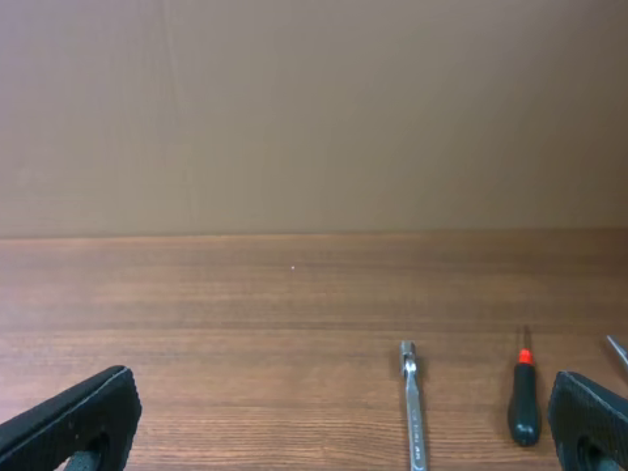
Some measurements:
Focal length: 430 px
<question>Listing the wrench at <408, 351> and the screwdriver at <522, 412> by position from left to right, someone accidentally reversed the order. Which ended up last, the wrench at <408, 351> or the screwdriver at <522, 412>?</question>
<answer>the wrench</answer>
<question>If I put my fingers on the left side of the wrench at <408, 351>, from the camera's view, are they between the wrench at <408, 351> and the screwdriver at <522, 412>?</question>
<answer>no</answer>
